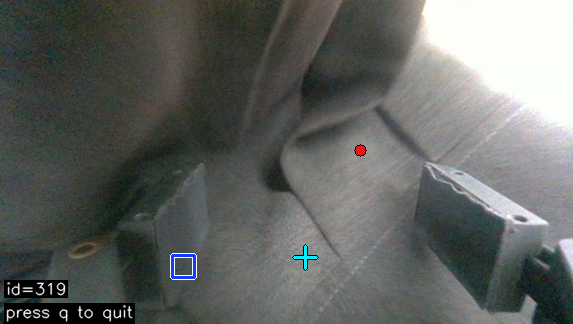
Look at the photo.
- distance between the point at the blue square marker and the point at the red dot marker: 8.7 centimetres.
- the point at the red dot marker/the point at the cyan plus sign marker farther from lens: The point at the red dot marker.
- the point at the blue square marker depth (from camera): 7.4 centimetres.
